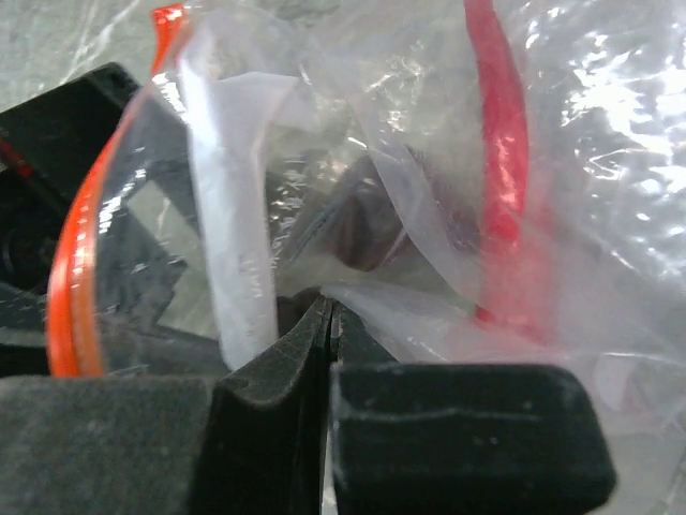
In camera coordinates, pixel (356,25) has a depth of 8.3in.
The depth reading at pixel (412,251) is 7.8in.
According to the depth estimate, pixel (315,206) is 7.6in from the camera.
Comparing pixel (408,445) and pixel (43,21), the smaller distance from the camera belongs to pixel (408,445).
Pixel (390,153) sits 8.0in from the camera.
